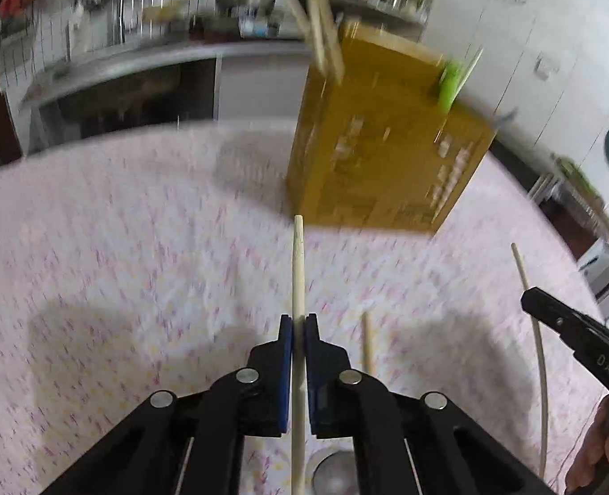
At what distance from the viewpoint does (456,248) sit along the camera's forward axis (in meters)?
0.262

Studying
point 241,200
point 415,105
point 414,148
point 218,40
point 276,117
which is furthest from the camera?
point 276,117

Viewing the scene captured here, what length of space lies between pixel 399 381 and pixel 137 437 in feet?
0.536

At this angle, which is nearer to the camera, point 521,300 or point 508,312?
point 521,300

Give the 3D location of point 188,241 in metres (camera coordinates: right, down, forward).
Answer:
(-0.089, -0.005, 0.199)

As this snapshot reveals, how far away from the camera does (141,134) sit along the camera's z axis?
0.927 ft

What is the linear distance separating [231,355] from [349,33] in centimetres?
25.2

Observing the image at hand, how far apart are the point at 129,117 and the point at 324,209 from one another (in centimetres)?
108.3

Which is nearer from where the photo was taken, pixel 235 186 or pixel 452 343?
pixel 452 343

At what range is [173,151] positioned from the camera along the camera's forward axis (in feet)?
0.877

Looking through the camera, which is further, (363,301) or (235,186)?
(235,186)

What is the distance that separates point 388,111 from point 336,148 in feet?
0.145

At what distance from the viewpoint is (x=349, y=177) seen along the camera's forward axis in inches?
7.89

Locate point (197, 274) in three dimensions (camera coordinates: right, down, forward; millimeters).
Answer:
(-75, 18, 182)

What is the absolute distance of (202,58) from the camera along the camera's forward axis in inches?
27.61

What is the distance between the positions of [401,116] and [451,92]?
0.104 metres

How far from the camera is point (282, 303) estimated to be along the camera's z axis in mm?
184

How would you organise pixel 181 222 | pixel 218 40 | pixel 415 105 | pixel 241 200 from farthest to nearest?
pixel 218 40, pixel 241 200, pixel 181 222, pixel 415 105

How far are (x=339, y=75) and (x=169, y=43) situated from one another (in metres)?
0.917

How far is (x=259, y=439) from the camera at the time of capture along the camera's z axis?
124mm

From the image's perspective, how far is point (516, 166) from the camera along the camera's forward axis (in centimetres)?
97.0

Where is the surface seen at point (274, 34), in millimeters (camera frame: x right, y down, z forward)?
(-105, -792, 791)

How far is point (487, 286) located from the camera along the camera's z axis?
237 millimetres
